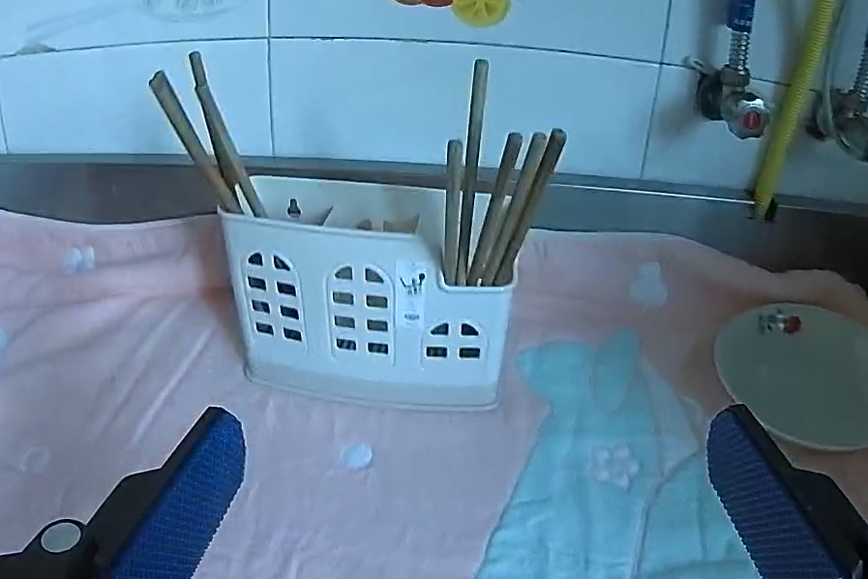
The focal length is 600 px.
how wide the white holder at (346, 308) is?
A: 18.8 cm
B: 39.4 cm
A: 18.8 cm
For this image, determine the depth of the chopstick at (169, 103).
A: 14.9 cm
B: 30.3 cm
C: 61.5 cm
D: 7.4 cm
B: 30.3 cm
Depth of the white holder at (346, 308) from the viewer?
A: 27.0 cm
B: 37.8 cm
B: 37.8 cm
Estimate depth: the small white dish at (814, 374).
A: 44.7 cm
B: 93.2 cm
A: 44.7 cm
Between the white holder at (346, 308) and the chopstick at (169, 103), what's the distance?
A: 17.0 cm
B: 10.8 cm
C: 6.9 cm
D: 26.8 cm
A: 17.0 cm
